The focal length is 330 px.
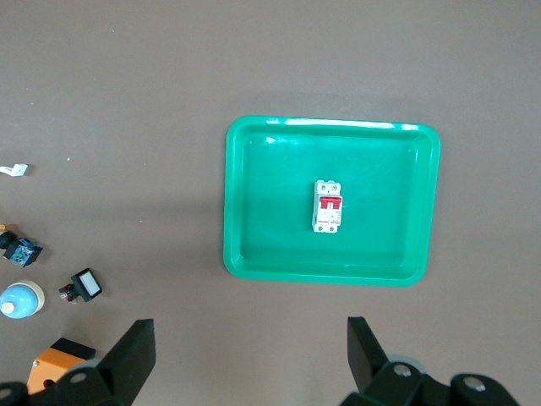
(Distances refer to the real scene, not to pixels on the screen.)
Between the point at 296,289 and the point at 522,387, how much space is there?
1.469 ft

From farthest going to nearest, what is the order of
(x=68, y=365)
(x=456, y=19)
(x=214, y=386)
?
1. (x=214, y=386)
2. (x=68, y=365)
3. (x=456, y=19)

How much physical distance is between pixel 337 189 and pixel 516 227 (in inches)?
12.48

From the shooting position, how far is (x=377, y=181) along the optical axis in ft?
1.77

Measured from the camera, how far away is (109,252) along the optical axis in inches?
22.44

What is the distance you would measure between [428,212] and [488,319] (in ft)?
0.76

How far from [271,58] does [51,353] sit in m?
0.62

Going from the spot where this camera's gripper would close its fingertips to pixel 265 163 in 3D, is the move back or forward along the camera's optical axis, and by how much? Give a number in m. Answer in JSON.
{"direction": "forward", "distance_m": 0.376}

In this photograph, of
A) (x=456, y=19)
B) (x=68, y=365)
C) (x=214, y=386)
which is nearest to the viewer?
(x=456, y=19)

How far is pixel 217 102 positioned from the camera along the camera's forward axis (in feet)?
1.73

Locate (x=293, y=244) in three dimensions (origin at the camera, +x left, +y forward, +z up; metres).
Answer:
(-0.036, 0.559, -0.068)

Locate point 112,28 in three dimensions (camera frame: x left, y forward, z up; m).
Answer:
(0.253, 0.513, 0.279)

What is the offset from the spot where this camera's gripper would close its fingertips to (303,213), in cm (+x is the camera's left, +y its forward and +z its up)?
(-6.2, 38.7, 4.4)

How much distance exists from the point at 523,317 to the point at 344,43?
1.830 feet

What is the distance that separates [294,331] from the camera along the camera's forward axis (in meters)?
0.58

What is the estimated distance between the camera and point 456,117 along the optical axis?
1.700 ft

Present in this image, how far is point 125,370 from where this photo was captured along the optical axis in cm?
11.9

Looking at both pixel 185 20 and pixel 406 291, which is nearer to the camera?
pixel 185 20

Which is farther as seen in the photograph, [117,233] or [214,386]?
[214,386]

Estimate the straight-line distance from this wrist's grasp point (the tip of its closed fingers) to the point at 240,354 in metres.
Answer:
0.48

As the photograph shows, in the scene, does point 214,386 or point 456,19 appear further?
point 214,386

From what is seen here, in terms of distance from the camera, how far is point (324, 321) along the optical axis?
57.7 centimetres

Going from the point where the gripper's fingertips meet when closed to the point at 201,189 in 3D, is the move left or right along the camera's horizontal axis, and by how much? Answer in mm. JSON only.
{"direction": "left", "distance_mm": 108}

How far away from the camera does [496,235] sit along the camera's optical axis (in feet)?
1.79

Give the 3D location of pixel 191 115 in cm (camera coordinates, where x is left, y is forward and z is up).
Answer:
(13.2, 53.0, 14.4)

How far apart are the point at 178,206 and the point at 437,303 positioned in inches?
18.77

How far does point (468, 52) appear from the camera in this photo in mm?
503
